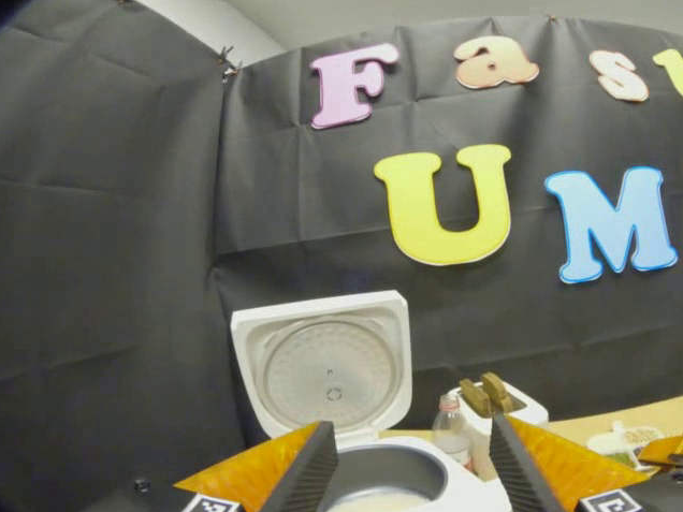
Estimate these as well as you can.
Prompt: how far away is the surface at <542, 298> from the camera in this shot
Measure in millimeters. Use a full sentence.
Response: Relative to the camera, the surface at <542, 298> sits at a depth of 740 mm.

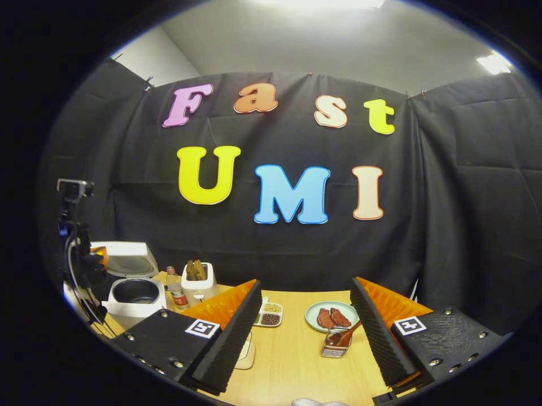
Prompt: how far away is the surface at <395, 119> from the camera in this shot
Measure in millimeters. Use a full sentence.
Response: Relative to the camera, the surface at <395, 119> sits at a depth of 801 mm.

